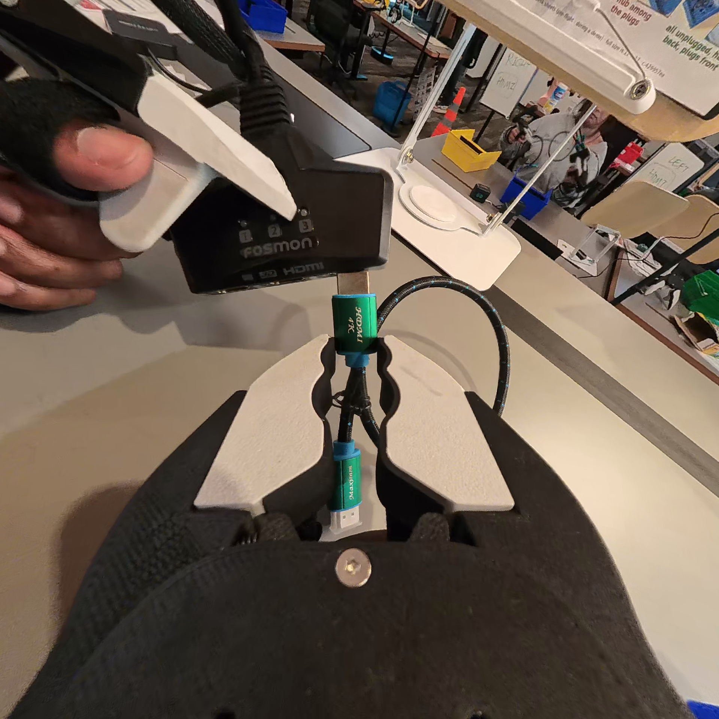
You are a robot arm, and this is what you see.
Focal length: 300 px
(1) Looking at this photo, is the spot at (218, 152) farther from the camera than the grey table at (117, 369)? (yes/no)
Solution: No.
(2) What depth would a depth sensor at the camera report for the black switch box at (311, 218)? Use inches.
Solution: It's roughly 4.9 in from the lens.
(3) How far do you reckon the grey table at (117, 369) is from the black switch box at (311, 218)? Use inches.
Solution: Approximately 5.2 in.
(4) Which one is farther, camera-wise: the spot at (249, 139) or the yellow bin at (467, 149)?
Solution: The yellow bin at (467, 149) is more distant.
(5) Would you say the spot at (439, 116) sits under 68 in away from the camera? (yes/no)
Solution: No.
